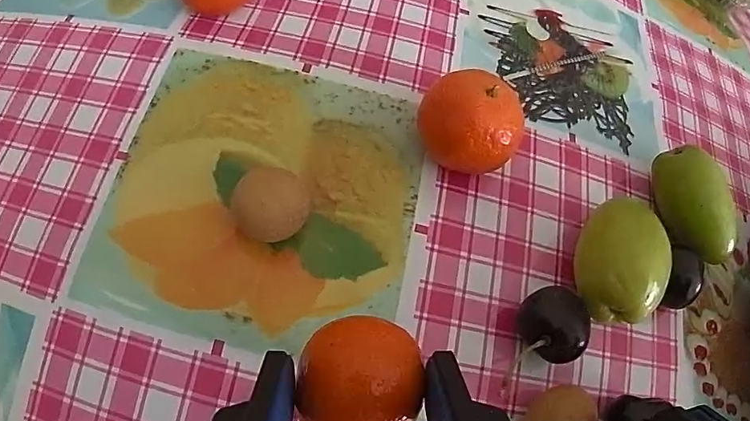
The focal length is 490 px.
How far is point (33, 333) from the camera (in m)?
0.144
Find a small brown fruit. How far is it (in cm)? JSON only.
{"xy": [269, 204], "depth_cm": 15.5}
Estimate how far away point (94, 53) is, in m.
0.188
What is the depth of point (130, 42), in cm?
19.2
